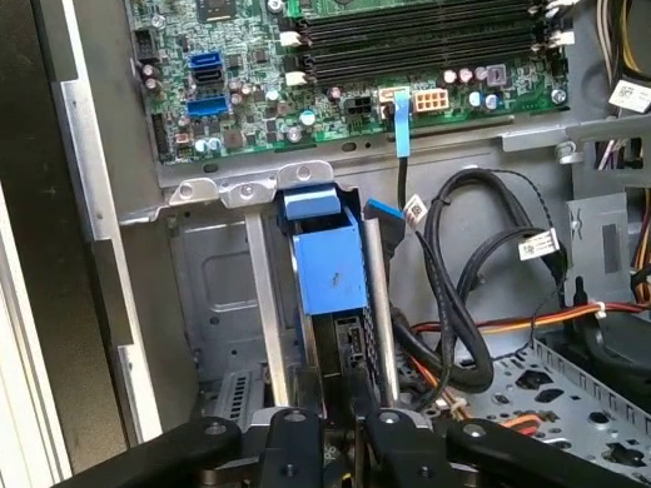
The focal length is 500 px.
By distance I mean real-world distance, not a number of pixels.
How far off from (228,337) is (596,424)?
0.683ft

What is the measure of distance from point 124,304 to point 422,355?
129mm

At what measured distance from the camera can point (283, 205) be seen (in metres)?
0.154

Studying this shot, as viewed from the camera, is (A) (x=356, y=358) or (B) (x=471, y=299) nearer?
(A) (x=356, y=358)

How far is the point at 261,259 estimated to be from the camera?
0.525 feet

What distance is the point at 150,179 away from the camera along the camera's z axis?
0.874 feet

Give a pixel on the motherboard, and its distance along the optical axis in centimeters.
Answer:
[271, 44], 28.2 centimeters

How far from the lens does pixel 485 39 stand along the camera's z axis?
0.288 metres

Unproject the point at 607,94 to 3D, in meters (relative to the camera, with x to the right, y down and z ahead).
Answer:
(0.175, -0.093, 0.315)

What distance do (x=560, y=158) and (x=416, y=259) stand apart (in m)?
0.101

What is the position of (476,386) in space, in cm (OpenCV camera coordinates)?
(6.8, 6.4, 22.7)

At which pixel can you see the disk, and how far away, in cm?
(328, 262), 15.9 cm

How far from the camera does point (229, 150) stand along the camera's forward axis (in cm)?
28.9

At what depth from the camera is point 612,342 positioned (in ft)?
0.917

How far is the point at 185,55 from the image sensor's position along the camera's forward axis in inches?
10.96

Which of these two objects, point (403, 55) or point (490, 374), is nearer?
point (490, 374)

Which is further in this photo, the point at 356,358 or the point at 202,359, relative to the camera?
the point at 202,359

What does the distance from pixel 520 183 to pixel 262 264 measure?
21.9 cm

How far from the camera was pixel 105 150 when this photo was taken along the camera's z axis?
140 mm
